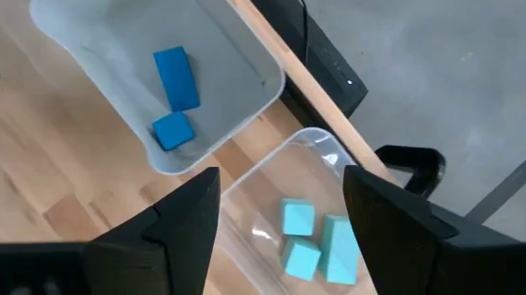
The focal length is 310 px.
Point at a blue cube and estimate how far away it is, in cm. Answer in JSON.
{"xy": [173, 133], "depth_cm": 30.1}
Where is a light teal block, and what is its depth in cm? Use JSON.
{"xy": [337, 266], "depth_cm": 30.5}
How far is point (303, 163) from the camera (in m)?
0.341
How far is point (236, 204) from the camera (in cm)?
34.1
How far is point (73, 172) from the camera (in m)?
0.324
